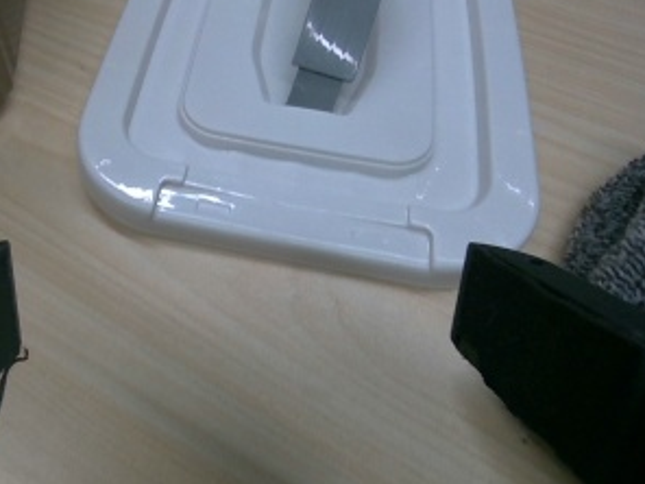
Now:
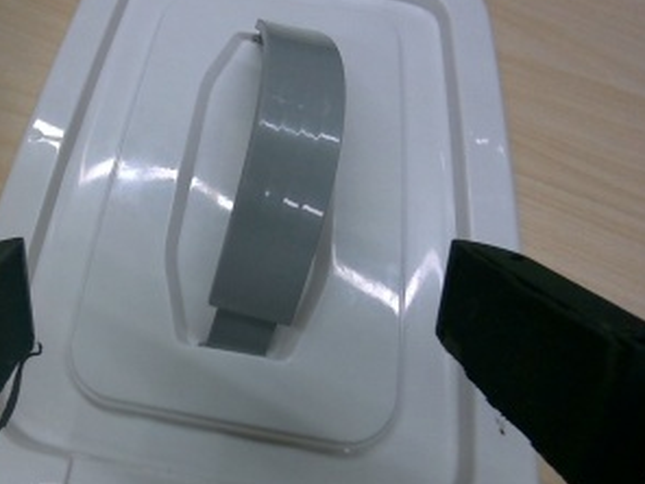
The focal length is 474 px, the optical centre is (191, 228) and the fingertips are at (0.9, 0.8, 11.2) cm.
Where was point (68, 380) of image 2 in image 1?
[180, 126]
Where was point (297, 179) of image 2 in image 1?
out of view
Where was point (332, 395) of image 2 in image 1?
[382, 137]
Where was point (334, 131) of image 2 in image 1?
out of view
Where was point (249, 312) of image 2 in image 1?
[322, 70]
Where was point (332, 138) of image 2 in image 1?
out of view
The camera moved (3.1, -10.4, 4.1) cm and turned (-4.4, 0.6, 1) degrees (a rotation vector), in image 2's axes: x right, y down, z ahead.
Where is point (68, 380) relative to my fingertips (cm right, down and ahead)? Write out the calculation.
Match in image 1: (180, 126)
Lens distortion: small
Without the rotation = (180, 126) rotated by (4.4, -0.6, -1) degrees = (173, 87)
Parallax in y = 87 - 380 = -293 px
Pixels from centre = 87 - 228 = -141 px
Depth = (focal length · move down - pixels from centre · move ahead) / parallax = (474 · (-10.4) - (-141) · 4.1) / (-293) = (-4929.6 - (-578.1)) / (-293) = -4351.5 / (-293) = 14.9 cm
Right of the camera = (x - centre x) · depth / focal length = (68 - 191) · 14.9 / 474 = -3.9 cm
Down from the camera = (y - centre y) · depth / focal length = (380 - 228) · 14.9 / 474 = 4.8 cm
From the fingertips = (right, down, depth) - fingertips = (-3.9, 4.8, 14.9) - (0.9, 0.8, 11.2) = (-4.8, 4.0, 3.7) cm
Is that point where the fingertips would close? no
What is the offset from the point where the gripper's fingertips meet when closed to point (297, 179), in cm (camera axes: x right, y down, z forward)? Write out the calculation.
Match in image 1: out of view, so can't triangulate
Depth ≈ 12.5 cm
Right of the camera = (x - centre x) · depth / focal length = (297 - 191) · 12.5 / 474 = 2.8 cm
Down from the camera = (y - centre y) · depth / focal length = (179 - 228) · 12.5 / 474 = -1.3 cm
From the fingertips = (right, down, depth) - fingertips = (2.8, -1.3, 12.5) - (0.9, 0.8, 11.2) = (1.9, -2.1, 1.3) cm
Is that point where the fingertips would close? no
